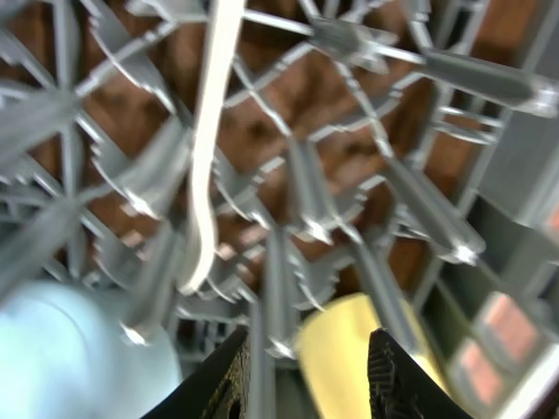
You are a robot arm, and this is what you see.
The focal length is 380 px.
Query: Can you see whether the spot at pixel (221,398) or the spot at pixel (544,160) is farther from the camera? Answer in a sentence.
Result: The spot at pixel (544,160) lies farther out.
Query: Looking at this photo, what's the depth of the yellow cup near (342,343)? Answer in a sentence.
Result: That's 19.7 centimeters.
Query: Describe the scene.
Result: A grey rack with wavy wires and upright prongs fills most of the view, with a brown surface showing through it. A long white object lies across the rack, with a yellow item at the lower right and a blurry pale blue item at the lower left. Black gripper fingertips show at the bottom edge.
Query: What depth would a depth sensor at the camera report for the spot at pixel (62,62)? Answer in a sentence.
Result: That's 16.8 centimeters.
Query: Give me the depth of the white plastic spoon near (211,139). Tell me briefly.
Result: Estimated at 16.0 centimeters.
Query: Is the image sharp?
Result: No, much of it is soft or blurred, especially toward the left and right edges.
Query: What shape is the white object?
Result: Long, thin and slightly curved
